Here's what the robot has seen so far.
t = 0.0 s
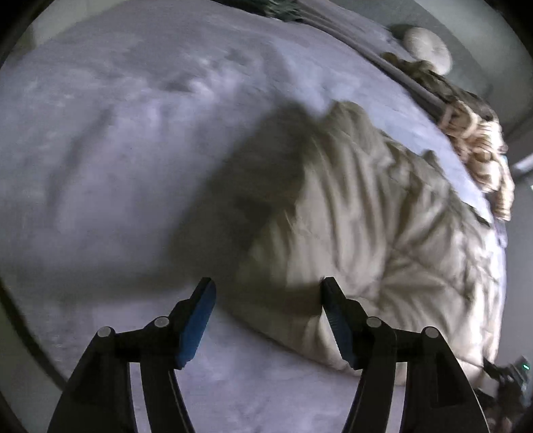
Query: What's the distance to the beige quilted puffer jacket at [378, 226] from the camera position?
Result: 145 mm
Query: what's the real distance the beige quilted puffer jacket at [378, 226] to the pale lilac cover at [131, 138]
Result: 225 mm
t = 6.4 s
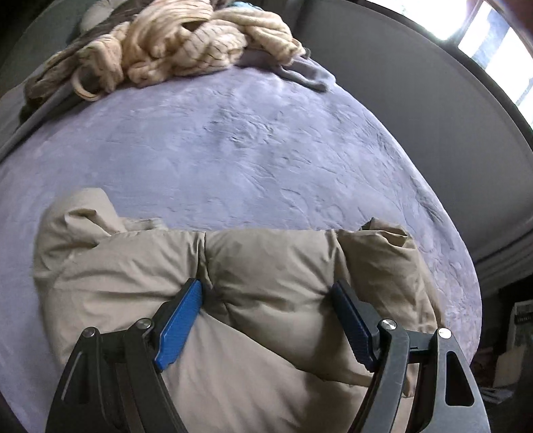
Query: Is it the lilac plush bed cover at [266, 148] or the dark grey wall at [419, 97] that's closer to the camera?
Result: the lilac plush bed cover
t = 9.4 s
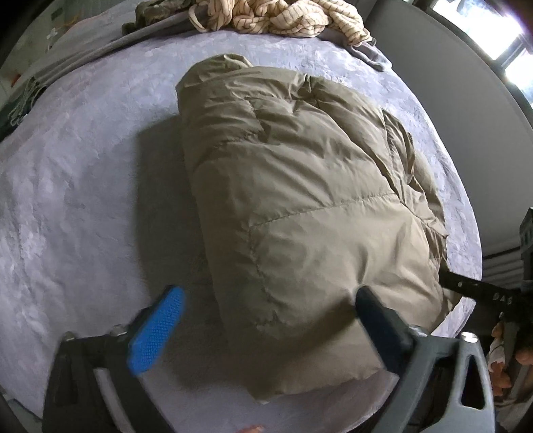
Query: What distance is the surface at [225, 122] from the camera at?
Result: 166 mm
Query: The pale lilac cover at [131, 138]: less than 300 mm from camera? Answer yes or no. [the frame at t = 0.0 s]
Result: yes
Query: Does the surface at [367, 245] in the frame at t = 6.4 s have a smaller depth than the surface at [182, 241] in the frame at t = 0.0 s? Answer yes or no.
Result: yes
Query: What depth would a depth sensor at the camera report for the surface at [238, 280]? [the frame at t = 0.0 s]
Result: 125 mm
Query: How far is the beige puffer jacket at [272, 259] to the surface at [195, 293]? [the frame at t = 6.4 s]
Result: 49 mm
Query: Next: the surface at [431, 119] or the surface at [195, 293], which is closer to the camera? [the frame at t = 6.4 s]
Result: the surface at [195, 293]
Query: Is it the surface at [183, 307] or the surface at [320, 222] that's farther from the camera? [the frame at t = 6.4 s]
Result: the surface at [320, 222]
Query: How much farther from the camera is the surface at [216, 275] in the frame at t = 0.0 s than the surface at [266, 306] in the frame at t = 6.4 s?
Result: 35 mm
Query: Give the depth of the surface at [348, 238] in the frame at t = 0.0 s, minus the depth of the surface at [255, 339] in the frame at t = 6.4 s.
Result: 28 mm
